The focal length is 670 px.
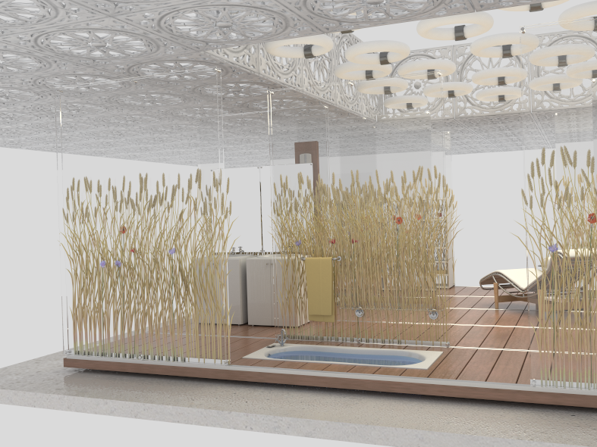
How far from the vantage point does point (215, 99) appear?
5826 mm

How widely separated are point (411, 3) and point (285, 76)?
10.4 feet

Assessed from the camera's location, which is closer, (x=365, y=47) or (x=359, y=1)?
(x=359, y=1)

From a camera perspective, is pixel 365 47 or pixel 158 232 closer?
pixel 158 232

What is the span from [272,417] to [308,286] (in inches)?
80.0

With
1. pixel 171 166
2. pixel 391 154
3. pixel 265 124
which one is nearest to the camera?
pixel 171 166

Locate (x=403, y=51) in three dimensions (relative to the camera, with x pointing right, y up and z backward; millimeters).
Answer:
(1120, 1848, -7190)

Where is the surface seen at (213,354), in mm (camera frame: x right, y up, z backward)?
(-744, -1145, -5895)

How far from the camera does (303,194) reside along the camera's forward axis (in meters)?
6.88

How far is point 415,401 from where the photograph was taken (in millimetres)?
5201

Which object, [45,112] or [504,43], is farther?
[45,112]

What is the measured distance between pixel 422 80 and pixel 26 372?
15.7 feet

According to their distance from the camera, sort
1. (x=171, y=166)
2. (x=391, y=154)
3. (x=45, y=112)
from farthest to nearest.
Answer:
(x=45, y=112), (x=391, y=154), (x=171, y=166)

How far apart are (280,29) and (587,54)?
2297mm

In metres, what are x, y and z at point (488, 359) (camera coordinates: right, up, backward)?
(1.64, -1.17, -5.81)

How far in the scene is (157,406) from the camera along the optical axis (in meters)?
5.33

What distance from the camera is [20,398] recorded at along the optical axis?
5879mm

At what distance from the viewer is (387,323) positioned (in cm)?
657

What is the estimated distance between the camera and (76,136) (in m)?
6.42

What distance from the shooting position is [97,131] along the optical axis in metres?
6.32

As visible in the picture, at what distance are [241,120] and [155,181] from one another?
2674mm

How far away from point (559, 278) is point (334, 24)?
2.58 metres

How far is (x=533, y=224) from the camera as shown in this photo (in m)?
4.84
